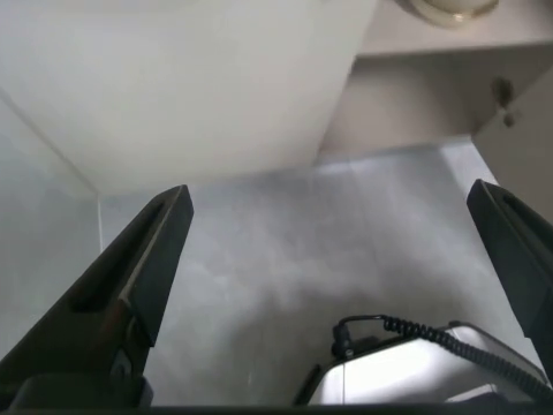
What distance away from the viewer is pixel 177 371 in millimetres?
701

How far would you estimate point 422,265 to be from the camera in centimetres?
81.5

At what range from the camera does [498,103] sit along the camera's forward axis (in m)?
0.69

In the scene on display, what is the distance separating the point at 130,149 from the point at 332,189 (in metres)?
0.45

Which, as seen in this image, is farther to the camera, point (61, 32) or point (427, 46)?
point (427, 46)

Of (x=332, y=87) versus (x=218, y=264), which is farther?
(x=218, y=264)

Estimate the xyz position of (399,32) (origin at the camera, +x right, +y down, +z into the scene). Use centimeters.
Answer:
(16.3, -23.2, 48.7)

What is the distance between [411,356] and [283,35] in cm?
44.4

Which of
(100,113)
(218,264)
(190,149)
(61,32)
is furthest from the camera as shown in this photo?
(218,264)

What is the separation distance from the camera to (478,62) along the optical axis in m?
0.73

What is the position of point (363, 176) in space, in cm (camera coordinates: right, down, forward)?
(20.3, -7.1, 86.2)

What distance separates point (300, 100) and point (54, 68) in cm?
28.4

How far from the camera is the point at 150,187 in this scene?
0.69 metres

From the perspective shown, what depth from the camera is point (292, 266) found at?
0.78 m

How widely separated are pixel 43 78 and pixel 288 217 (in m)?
0.52

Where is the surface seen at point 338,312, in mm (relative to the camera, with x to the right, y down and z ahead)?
(126, 215, 758)

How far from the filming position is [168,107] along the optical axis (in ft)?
1.54

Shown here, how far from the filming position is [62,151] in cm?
51.9

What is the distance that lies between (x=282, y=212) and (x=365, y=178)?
0.21m

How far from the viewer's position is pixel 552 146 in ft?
2.03

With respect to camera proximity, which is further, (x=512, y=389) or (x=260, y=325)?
(x=260, y=325)

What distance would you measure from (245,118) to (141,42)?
192 mm

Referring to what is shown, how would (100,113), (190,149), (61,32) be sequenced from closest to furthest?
1. (61,32)
2. (100,113)
3. (190,149)
